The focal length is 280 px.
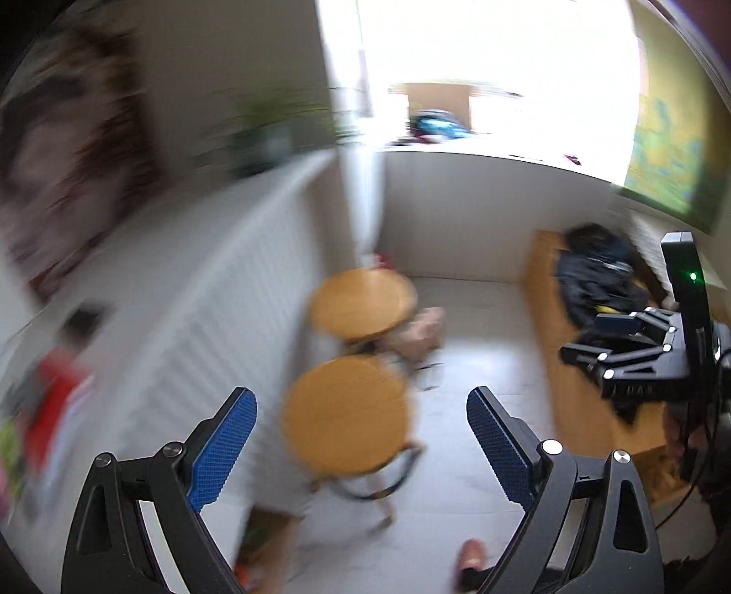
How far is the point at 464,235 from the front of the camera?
1.550 metres

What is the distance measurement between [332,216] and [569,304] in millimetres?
1087

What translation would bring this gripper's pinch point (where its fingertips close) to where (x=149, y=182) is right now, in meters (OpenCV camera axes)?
(-0.872, -0.545, 0.692)

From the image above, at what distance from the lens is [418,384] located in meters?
1.305

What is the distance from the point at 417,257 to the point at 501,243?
54.2cm

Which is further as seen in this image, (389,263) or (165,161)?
(389,263)

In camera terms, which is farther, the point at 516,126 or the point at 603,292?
the point at 516,126

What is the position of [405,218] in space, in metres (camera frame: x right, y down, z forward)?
(0.248, -0.514, 1.561)

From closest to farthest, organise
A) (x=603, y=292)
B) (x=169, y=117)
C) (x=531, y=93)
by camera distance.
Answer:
(x=169, y=117) → (x=603, y=292) → (x=531, y=93)

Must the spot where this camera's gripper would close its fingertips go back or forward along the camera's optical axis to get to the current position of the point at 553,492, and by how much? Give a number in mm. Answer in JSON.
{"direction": "back", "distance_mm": 83}

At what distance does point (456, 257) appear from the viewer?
65.66 inches

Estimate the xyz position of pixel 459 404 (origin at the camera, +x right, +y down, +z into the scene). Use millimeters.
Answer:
(449, 447, 1202)

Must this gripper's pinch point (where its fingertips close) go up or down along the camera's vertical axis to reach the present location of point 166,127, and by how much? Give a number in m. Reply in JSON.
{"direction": "up", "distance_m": 0.720}

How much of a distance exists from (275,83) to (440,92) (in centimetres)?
145.3

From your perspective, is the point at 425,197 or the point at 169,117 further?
the point at 425,197

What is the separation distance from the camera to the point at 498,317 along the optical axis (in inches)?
60.14

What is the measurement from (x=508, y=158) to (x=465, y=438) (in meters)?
1.373

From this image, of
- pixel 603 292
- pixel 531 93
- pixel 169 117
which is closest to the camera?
pixel 169 117

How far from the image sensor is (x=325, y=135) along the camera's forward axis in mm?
775

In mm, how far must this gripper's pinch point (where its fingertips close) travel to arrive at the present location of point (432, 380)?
1268

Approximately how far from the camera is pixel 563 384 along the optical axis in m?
1.024

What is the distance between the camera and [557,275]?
1160 mm

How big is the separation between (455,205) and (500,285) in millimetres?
645

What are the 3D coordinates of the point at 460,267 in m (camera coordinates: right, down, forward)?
(0.626, -0.256, 1.712)

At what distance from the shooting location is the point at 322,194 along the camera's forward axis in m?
0.946

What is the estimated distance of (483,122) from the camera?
158.5 centimetres

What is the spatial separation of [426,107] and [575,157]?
109.2 centimetres
